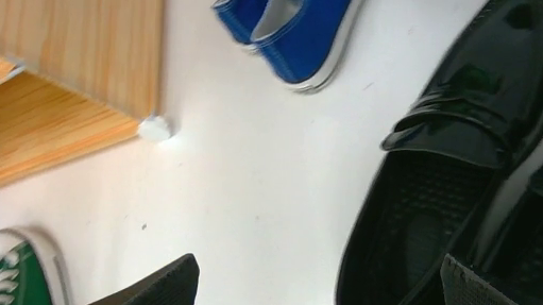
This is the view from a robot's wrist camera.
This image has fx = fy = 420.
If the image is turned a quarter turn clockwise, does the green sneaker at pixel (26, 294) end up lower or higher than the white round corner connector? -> higher
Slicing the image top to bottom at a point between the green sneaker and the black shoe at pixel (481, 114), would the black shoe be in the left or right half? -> right
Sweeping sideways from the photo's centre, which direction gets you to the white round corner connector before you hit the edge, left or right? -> left
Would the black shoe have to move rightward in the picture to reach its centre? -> no
